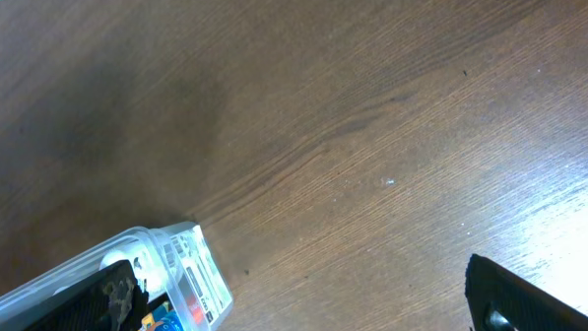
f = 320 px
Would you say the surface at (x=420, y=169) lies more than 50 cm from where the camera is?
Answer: no
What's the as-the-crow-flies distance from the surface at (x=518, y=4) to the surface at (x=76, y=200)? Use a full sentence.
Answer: From the surface at (x=518, y=4) to the surface at (x=76, y=200) it is 53.5 cm.
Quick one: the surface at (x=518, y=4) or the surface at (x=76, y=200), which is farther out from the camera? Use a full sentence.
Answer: Between the surface at (x=76, y=200) and the surface at (x=518, y=4), the more distant from the lens is the surface at (x=76, y=200).
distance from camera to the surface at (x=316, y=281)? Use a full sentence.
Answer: The surface at (x=316, y=281) sits 33.9 cm from the camera.
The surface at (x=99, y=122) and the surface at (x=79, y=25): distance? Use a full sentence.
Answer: The surface at (x=99, y=122) and the surface at (x=79, y=25) are 12.9 cm apart.
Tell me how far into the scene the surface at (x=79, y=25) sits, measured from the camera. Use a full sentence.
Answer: Seen from the camera, the surface at (x=79, y=25) lies at a depth of 39.6 cm.
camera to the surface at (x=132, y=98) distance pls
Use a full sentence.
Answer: The surface at (x=132, y=98) is at a depth of 38.2 cm.
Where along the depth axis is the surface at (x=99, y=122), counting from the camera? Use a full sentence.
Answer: The distance between the lens and the surface at (x=99, y=122) is 39.4 cm.
